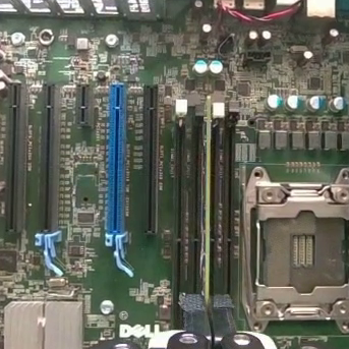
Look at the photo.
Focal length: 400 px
The distance between the lens and the empty processor socket @ <305, 250> is 24.8 centimetres.
Seen from the camera, the point at <53, 17> lies at a depth of 24.9 centimetres.
The camera sees the point at <231, 3> at a depth of 23.4 centimetres.
The distance between the lens and the point at <99, 206> is 24.9 centimetres.
From the lens, the point at <187, 148> is about 24.6 centimetres away.
